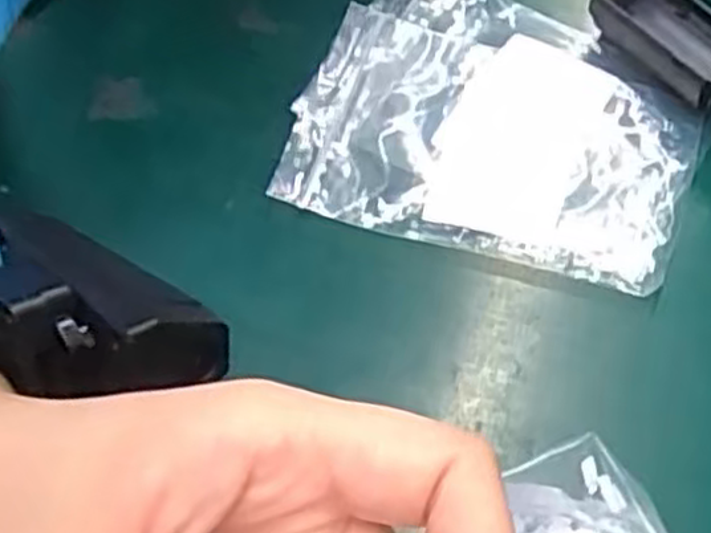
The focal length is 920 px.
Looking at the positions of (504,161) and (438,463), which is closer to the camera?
(438,463)

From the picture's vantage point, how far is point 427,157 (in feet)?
1.178

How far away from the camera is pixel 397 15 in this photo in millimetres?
395

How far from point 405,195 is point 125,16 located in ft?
0.485

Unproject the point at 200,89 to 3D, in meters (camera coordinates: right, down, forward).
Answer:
(-0.061, -0.070, 0.382)

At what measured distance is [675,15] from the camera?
0.388 meters

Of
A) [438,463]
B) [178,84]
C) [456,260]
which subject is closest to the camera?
[438,463]

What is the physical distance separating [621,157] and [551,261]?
5.8 cm

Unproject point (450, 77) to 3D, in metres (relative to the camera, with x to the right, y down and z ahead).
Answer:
(0.039, -0.077, 0.379)

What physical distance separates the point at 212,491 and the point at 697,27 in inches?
12.21

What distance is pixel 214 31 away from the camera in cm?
39.8

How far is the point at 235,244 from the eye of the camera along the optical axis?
1.141 ft

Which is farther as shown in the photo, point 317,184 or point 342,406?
point 317,184

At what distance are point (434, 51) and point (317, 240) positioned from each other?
0.332 ft

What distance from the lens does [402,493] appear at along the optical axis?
16.7 cm

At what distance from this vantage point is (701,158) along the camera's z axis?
35.5 centimetres

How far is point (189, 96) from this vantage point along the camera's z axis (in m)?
0.382

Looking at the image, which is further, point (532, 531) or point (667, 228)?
point (667, 228)

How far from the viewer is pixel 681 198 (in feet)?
1.134

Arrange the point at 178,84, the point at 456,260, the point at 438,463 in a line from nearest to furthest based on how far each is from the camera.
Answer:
the point at 438,463
the point at 456,260
the point at 178,84

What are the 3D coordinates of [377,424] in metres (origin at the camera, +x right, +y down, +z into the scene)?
(0.004, 0.029, 0.171)

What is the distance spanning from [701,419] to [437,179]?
0.131 metres

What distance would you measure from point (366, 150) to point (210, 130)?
63 mm
